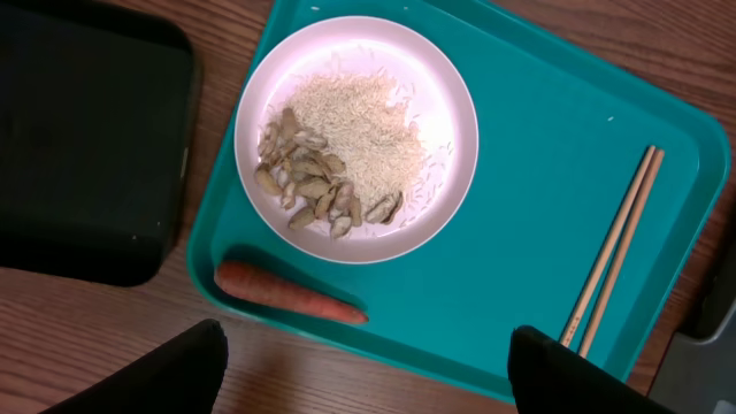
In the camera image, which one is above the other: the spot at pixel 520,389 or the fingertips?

The fingertips appear above the spot at pixel 520,389 in the camera image.

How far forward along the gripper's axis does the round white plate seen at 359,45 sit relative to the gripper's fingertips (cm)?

Looks like 24.2 cm.

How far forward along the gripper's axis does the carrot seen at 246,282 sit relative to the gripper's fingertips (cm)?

Looks like 16.0 cm.

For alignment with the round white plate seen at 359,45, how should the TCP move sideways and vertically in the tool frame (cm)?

Slide 0.7 cm left and 5.8 cm up.

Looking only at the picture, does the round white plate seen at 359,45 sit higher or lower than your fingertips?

In the picture, the round white plate seen at 359,45 appears higher than the fingertips.

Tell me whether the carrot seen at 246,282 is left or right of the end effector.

Left, no doubt.

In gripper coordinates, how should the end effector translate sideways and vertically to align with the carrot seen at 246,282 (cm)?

Move the gripper 9.3 cm left and 10.5 cm down.

